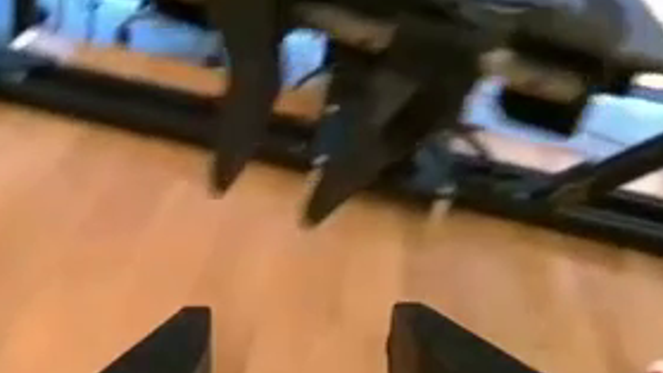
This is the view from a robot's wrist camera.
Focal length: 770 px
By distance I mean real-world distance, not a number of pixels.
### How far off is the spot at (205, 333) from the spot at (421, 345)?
2.5 cm

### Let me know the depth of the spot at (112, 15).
302.2 cm

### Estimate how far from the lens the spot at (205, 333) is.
9.0 cm

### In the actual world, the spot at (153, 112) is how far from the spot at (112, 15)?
253.7 cm

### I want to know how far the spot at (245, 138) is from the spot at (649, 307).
44.6 cm

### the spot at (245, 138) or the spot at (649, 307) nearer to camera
The spot at (245, 138)

